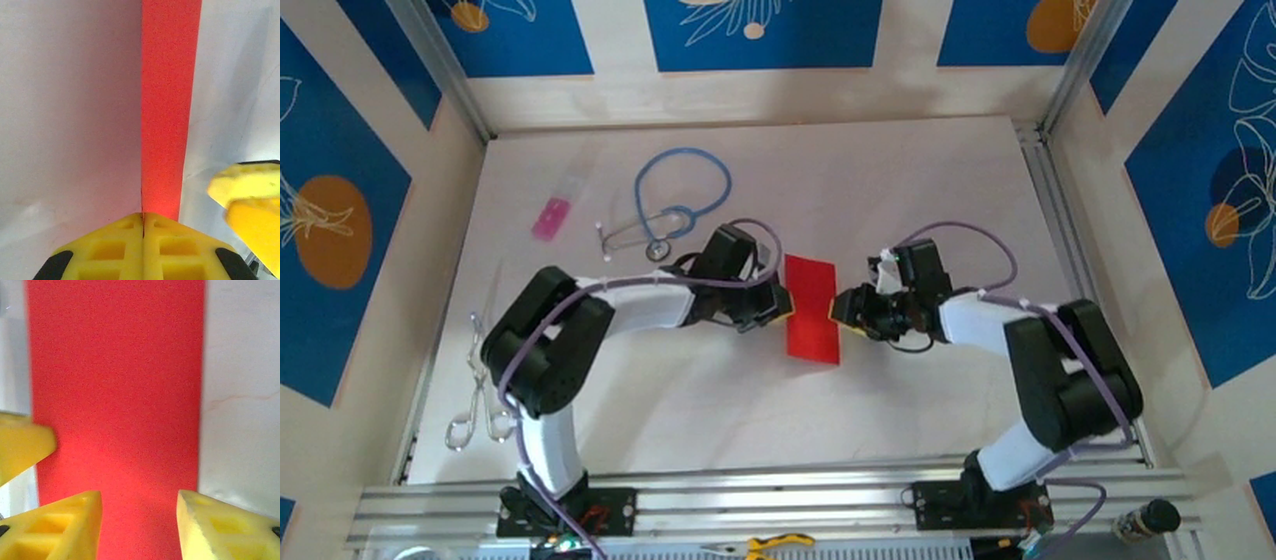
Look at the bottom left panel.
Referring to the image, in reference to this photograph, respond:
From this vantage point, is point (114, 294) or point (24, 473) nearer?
point (114, 294)

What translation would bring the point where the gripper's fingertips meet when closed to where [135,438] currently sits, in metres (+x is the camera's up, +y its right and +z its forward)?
(0.024, -0.002, 0.032)

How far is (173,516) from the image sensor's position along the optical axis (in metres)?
0.121

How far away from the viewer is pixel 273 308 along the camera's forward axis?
0.078m

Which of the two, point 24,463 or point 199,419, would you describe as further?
point 24,463

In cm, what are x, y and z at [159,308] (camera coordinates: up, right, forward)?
(5.3, 0.9, 11.0)

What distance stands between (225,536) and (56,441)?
0.116 meters

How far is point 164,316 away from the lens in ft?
0.357

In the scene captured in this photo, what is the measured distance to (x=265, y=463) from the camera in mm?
87

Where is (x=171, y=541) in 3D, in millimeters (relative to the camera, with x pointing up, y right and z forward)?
(-66, 17, 124)

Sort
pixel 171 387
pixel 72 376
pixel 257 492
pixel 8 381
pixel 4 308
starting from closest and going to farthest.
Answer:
pixel 257 492 → pixel 171 387 → pixel 72 376 → pixel 4 308 → pixel 8 381

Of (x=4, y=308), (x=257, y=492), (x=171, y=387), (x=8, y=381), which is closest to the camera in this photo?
(x=257, y=492)

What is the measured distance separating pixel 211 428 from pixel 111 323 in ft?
0.252

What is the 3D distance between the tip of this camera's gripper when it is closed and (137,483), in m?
0.034

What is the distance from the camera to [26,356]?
253 millimetres

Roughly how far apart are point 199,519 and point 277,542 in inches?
0.79

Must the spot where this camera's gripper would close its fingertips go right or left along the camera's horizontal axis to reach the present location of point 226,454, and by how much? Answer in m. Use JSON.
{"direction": "right", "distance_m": 0.037}

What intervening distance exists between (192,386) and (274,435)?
39 millimetres

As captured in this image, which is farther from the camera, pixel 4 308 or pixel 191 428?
pixel 4 308

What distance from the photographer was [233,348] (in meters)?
0.089

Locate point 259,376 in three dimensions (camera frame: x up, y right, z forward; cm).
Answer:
(1.6, 4.4, 8.4)

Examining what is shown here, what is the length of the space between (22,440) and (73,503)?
65mm

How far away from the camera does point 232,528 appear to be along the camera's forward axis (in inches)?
2.88

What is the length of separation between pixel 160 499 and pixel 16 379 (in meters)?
0.256

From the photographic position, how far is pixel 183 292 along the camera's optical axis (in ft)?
0.331

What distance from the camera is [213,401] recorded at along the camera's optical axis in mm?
99

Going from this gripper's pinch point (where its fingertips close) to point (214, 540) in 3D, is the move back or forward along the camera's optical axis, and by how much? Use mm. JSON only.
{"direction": "back", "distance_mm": 36}
